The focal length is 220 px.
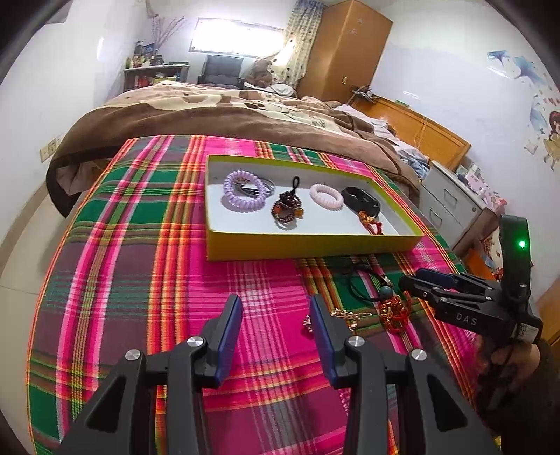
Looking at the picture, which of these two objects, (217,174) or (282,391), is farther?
(217,174)

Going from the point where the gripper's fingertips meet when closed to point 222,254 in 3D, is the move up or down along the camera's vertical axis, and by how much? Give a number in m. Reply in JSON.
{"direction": "up", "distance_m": 0.027}

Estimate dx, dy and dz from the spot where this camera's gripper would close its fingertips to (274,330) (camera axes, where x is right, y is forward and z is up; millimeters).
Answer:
(-2, 18, -28)

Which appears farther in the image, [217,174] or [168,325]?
[217,174]

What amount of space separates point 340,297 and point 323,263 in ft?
0.13

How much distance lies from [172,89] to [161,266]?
123.5cm

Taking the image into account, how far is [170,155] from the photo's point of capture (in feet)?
0.95

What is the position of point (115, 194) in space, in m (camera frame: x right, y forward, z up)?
(-0.192, 0.196, 0.060)

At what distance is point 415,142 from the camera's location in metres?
1.30

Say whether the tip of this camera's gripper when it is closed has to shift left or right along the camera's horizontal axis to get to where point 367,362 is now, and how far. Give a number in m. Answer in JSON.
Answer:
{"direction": "right", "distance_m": 0.033}

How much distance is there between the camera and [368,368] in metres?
0.06

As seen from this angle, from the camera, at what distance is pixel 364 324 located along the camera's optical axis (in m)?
0.17

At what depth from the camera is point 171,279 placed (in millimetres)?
152

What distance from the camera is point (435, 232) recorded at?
354 millimetres

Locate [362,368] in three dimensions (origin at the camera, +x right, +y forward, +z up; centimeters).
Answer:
(2.9, 6.2, -4.3)

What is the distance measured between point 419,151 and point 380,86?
41.09 inches

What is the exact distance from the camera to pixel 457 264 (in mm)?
302

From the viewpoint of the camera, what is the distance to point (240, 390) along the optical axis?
4.40 inches

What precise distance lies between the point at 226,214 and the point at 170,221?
0.196 ft

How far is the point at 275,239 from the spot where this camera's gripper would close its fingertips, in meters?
0.06

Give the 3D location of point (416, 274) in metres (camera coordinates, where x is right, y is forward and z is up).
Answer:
(0.176, 0.230, -0.037)

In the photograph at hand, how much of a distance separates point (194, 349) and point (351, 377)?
60mm

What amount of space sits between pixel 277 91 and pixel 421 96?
1.64m

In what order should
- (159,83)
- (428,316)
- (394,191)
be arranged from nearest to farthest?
(428,316) → (394,191) → (159,83)

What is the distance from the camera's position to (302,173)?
0.31m

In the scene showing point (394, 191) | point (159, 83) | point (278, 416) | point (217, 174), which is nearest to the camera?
point (278, 416)
